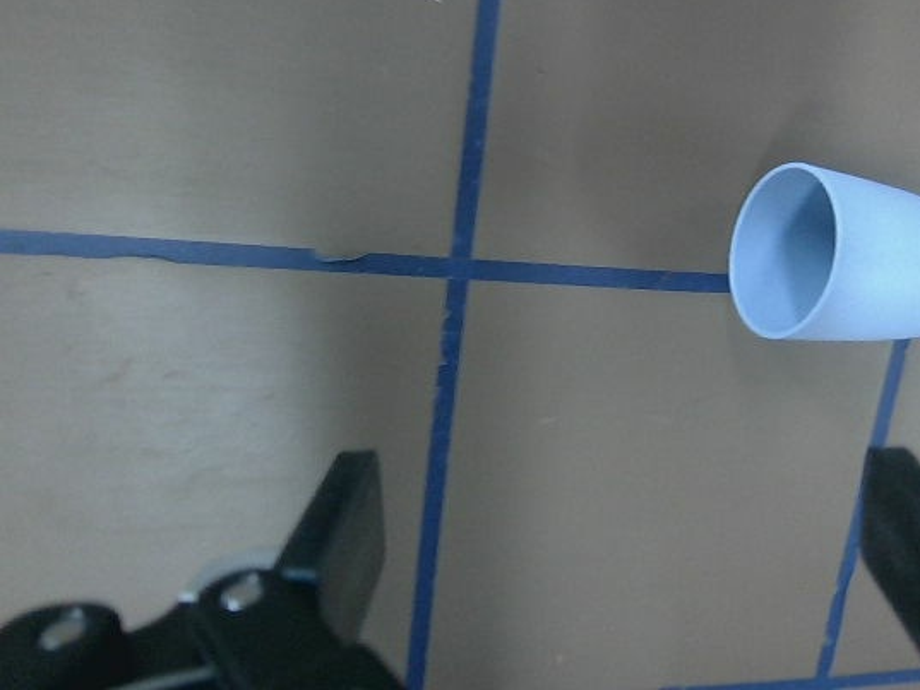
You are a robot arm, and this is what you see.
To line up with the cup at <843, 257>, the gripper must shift right.
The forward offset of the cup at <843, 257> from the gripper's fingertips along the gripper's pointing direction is 6.6 inches.
